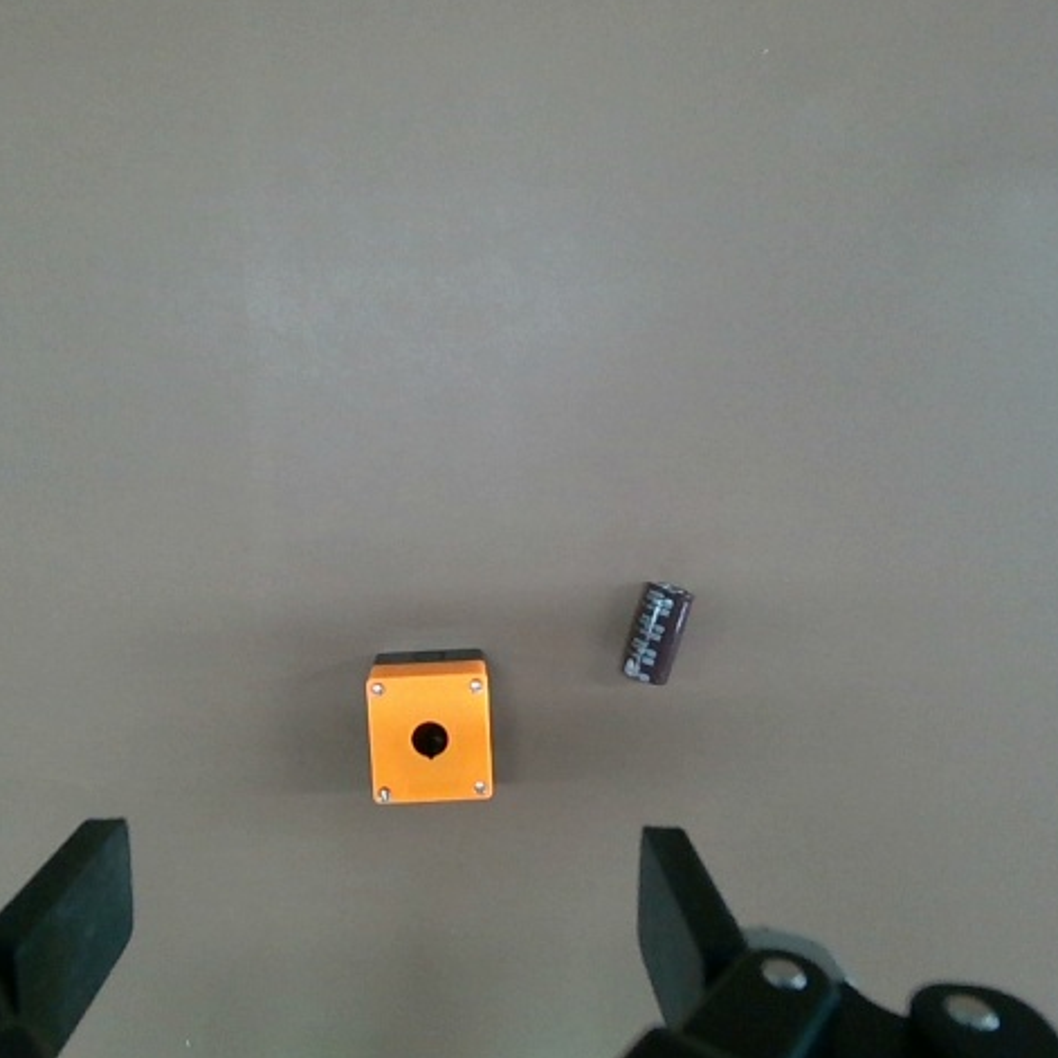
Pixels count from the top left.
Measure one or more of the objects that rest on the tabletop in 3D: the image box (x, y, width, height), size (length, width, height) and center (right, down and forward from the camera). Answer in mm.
- orange box: [366, 649, 128, 155]; [85, 71, 61]; [-62, 119, 544] mm
- black cylindrical capacitor: [622, 582, 72, 103]; [62, 29, 26]; [80, 66, 569] mm

